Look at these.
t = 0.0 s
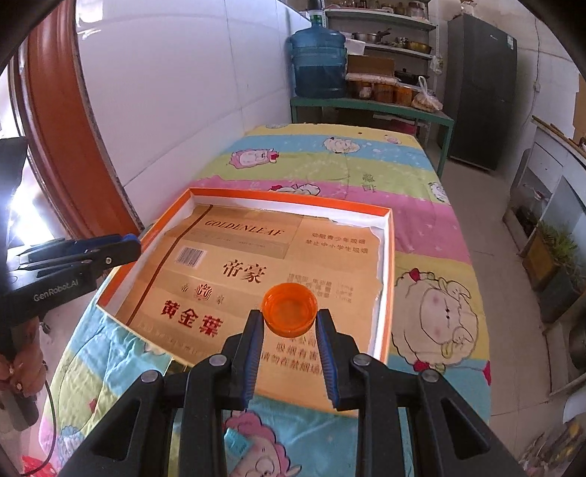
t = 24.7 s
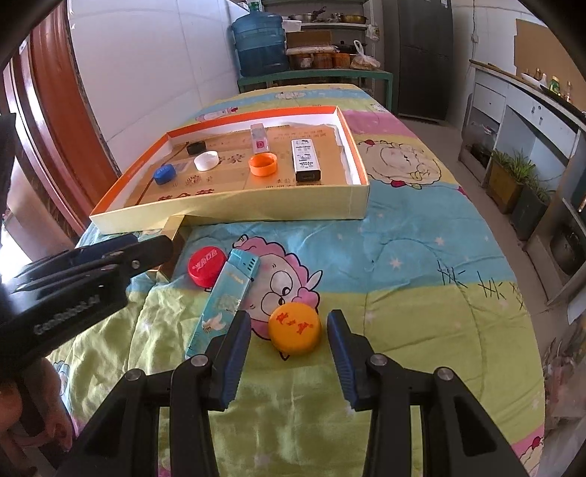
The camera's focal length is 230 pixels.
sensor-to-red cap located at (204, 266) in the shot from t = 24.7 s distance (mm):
151
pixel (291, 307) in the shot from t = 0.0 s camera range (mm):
119
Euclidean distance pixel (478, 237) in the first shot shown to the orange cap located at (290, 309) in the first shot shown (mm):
1344
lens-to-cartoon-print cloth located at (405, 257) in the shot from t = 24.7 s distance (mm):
153
